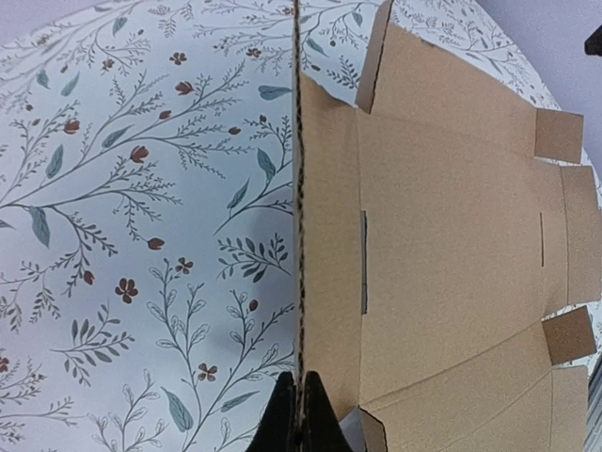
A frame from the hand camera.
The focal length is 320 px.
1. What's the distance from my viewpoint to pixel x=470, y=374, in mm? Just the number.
206
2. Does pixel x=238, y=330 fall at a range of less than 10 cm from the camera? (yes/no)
no
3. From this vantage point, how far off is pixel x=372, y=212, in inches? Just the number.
7.0
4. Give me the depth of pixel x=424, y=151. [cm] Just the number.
19.8
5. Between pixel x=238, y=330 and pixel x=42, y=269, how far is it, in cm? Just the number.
15.5
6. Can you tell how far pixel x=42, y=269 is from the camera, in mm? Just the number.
184
